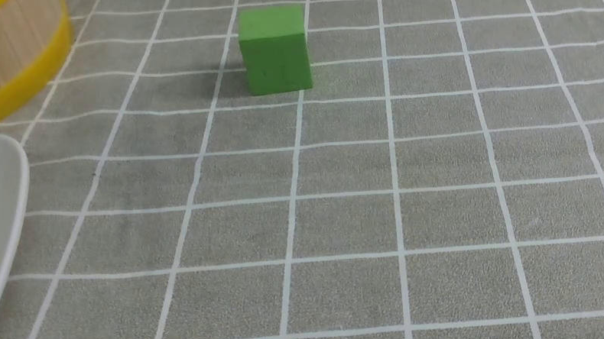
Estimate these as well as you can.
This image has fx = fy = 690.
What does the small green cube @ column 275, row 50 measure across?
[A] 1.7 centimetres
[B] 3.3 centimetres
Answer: B
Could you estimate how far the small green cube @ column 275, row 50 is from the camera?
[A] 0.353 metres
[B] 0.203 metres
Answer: A
